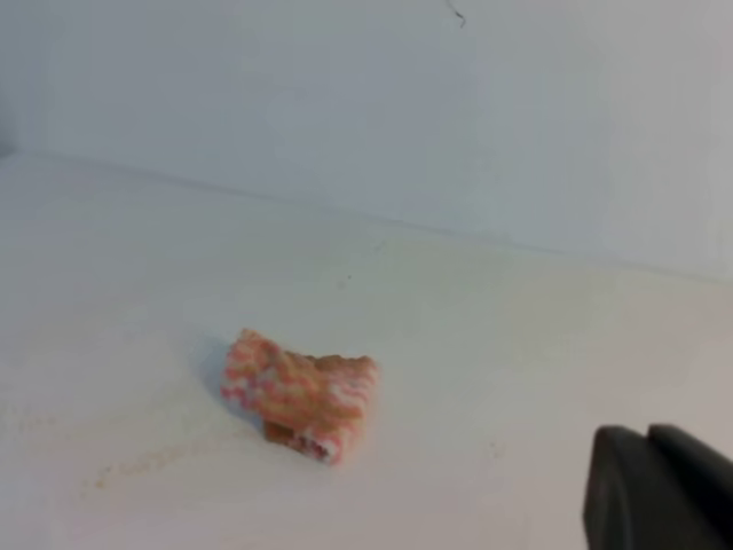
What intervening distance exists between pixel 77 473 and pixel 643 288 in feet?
1.543

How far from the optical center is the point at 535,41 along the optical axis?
1.803ft

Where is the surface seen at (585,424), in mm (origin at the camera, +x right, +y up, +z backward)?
(153, -85, -463)

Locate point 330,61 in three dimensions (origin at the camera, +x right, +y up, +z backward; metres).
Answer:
(-0.020, 0.196, -0.587)

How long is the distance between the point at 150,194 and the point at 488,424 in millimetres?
394

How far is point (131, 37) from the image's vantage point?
2.011ft

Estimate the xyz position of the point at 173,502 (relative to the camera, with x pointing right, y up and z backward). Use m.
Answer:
(-0.100, -0.115, -0.389)

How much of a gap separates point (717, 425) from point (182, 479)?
34.5 cm

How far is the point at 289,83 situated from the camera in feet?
1.987

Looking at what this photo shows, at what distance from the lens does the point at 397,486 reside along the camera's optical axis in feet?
1.346

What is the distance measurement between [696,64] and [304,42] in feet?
1.010

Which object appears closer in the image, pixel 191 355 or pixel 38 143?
pixel 191 355

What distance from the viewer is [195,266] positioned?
0.581 meters

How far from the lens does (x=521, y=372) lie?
50.5cm

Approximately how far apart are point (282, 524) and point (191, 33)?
16.58 inches

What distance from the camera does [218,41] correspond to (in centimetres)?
59.6

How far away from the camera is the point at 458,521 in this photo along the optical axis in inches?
15.49

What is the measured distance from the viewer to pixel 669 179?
1.926ft

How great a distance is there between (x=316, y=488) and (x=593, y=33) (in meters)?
0.398

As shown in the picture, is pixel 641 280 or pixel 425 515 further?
pixel 641 280
